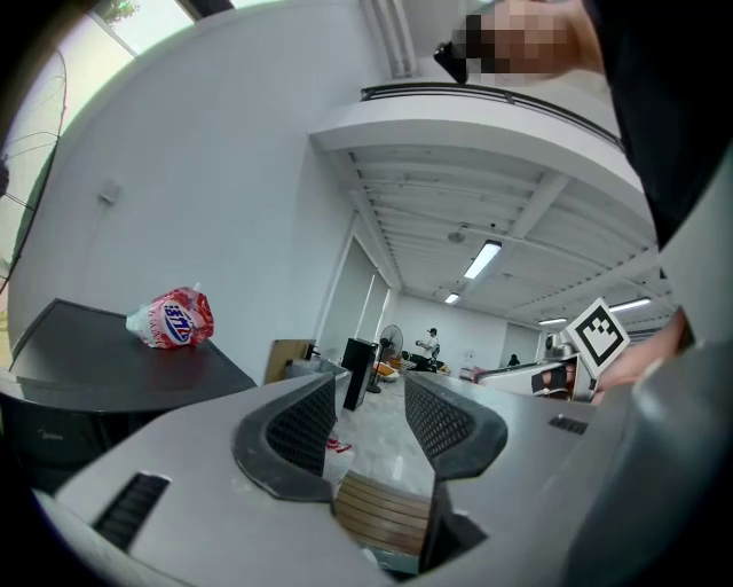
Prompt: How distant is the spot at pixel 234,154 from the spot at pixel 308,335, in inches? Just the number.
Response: 69.5

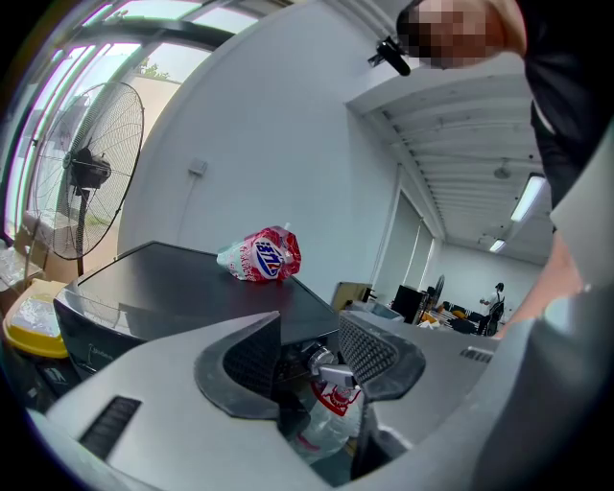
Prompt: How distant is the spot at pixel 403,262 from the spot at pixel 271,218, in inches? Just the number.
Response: 114.5

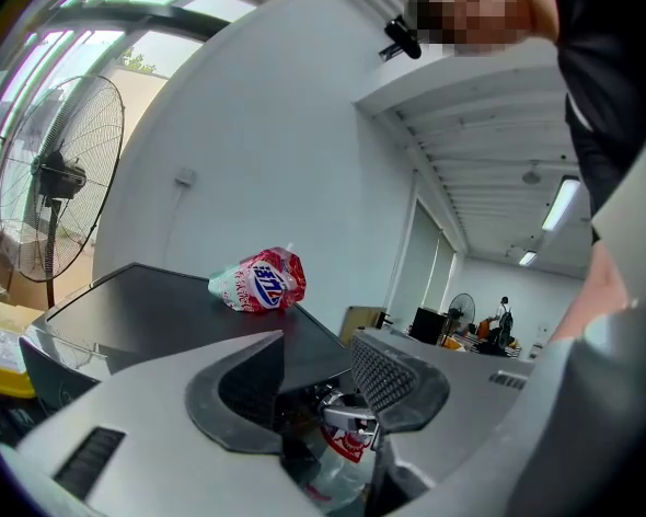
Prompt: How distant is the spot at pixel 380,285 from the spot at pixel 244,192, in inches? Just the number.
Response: 59.3

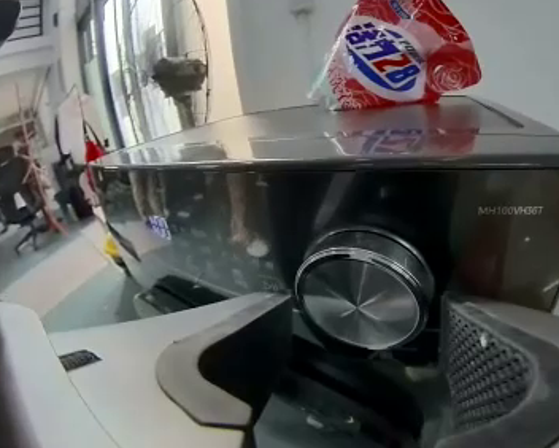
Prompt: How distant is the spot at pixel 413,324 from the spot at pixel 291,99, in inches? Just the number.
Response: 39.2

